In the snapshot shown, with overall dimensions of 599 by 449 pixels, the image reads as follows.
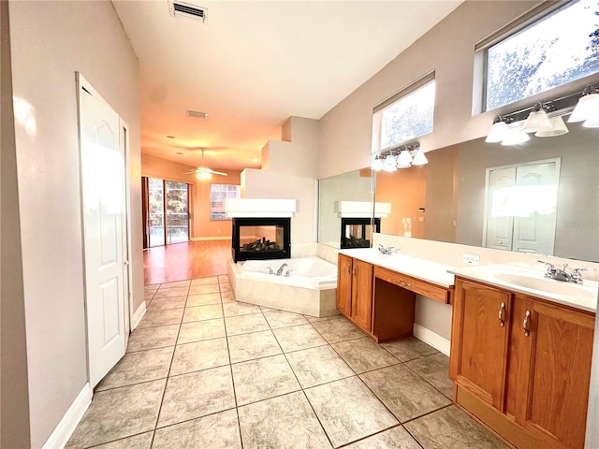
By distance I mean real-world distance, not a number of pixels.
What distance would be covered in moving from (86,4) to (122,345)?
264 cm

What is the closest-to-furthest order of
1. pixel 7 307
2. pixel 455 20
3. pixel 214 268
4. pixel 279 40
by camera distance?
pixel 7 307
pixel 455 20
pixel 279 40
pixel 214 268

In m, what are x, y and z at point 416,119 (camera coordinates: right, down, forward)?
(1.24, -1.12, 2.56)

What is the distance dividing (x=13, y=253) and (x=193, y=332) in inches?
74.0

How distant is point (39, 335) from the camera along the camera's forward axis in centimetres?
118

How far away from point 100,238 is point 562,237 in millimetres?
3158

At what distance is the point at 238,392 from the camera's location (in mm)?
1757

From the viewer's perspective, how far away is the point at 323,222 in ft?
14.7

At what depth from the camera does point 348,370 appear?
2.01m

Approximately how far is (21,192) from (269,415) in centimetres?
180

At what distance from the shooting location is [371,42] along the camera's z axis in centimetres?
244

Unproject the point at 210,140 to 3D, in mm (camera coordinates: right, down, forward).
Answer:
(-2212, -2073, 5949)

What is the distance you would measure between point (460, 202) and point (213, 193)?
29.2 ft

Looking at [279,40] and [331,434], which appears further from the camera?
[279,40]

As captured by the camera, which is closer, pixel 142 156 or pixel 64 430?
pixel 64 430

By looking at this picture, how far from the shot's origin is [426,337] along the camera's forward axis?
8.03ft

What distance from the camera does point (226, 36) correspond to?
95.0 inches

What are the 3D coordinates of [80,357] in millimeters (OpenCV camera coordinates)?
(-1439, 878, 1582)

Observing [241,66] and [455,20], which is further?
[241,66]

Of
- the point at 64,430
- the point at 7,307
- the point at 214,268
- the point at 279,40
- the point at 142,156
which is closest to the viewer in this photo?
the point at 7,307

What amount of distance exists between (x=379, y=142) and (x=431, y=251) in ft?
4.99

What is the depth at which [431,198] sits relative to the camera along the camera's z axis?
2.34 metres

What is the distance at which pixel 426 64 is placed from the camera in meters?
2.30
